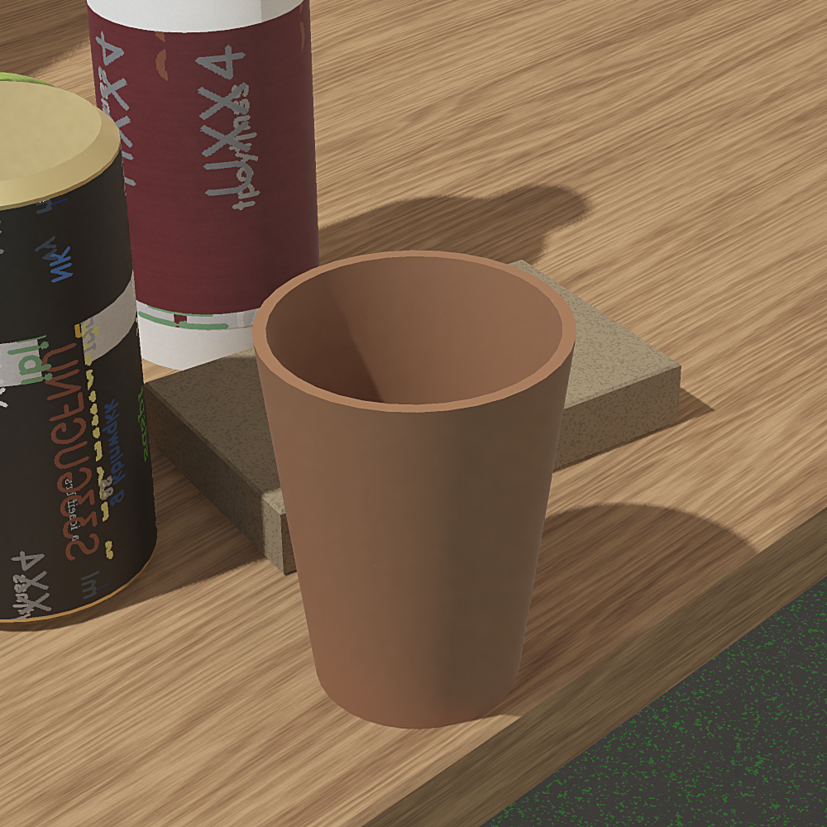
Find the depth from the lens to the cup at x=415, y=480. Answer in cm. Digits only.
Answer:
42.6
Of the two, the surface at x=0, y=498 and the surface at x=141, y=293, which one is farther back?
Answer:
surface at x=141, y=293
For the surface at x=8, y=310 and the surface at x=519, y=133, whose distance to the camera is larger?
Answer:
surface at x=519, y=133
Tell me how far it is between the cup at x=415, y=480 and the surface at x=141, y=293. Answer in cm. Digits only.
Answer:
20.3
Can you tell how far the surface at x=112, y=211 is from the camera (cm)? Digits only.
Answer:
46.8
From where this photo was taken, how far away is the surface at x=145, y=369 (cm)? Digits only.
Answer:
61.3
